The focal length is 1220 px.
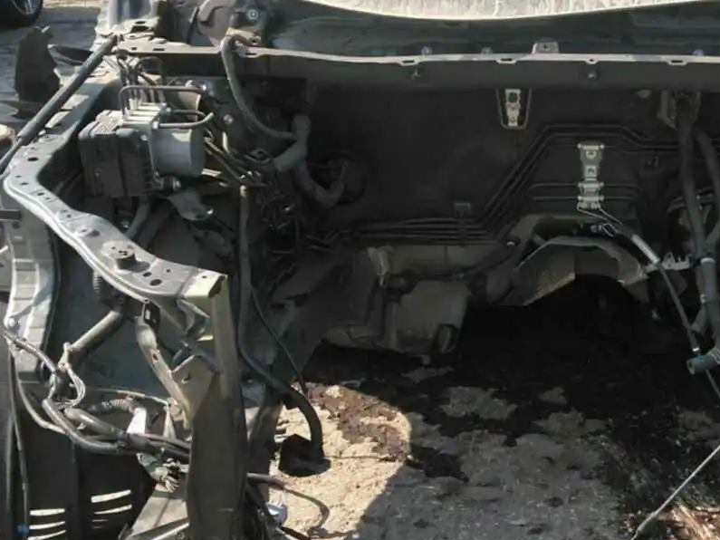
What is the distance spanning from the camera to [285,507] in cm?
261

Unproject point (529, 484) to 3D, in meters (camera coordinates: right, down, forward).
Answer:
(0.45, 0.57, 3.23)

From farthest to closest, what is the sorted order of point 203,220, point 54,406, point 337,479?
1. point 337,479
2. point 203,220
3. point 54,406

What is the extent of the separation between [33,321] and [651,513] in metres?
1.58

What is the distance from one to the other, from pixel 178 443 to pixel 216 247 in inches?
28.3

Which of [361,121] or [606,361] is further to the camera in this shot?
[606,361]

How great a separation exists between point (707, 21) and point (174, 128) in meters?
1.19

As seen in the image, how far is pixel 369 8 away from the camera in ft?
9.12

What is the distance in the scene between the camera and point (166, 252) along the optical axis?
2.70 metres

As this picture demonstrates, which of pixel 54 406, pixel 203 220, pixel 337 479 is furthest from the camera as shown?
pixel 337 479

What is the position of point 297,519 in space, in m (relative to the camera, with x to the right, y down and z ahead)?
(-0.16, 0.64, 3.21)

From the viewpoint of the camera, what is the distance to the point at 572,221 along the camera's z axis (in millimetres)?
3116

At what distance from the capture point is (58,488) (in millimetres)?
2755

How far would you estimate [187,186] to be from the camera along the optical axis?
2.74 metres

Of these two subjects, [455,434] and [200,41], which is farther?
[455,434]

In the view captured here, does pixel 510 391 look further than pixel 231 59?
Yes

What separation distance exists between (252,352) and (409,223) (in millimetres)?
645

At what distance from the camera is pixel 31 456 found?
8.99ft

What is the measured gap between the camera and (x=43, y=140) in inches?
102

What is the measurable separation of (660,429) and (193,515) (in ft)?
5.60

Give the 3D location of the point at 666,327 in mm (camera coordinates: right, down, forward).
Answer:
(923, 174, 3602)

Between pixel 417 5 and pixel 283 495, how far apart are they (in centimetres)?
132

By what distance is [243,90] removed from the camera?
2771 millimetres
